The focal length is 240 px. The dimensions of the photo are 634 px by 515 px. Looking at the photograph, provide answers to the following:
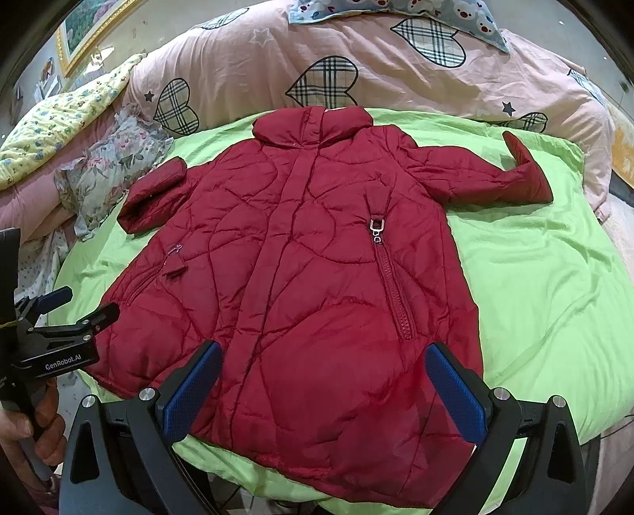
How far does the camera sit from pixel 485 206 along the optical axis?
12.29 inches

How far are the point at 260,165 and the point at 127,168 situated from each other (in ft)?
1.691

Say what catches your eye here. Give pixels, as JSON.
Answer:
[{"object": "green sheet", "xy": [546, 285]}]

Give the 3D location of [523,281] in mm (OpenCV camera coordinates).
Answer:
(246, 15, 223)

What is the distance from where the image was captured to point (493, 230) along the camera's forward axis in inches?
11.18

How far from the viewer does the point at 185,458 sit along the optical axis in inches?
7.50

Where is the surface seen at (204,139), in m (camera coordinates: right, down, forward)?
(-0.340, -0.374, 0.575)

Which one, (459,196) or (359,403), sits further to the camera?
(459,196)

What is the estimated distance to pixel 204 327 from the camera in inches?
10.37

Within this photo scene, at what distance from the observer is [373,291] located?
23.1 centimetres

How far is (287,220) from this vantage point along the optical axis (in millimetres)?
346

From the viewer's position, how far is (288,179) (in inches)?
16.21

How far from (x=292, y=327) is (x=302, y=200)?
0.215 metres

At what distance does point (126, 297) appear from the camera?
27.8cm

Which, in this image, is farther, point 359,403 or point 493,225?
point 493,225

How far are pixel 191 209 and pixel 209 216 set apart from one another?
0.068m

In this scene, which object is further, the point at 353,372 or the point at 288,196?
the point at 288,196

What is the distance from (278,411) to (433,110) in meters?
0.696
